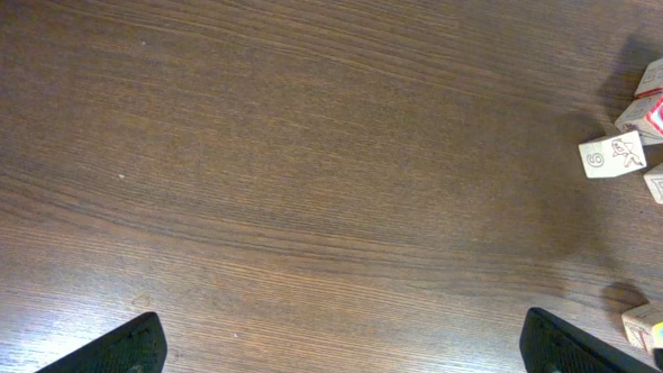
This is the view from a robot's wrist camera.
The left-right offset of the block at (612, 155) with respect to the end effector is 21.3 centimetres to the right.
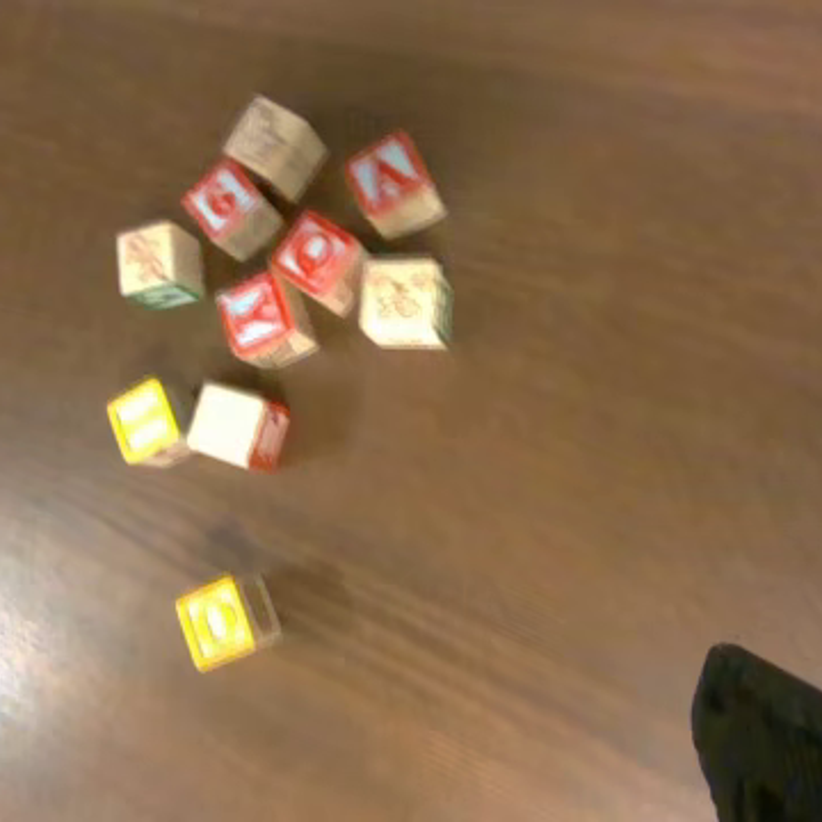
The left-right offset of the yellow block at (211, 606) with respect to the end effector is 5.5 centimetres to the left.
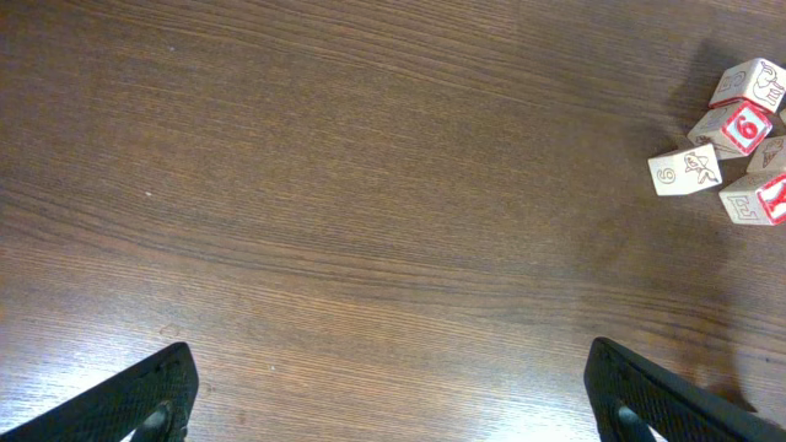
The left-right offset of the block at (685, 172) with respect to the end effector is 21.3 centimetres to the right.
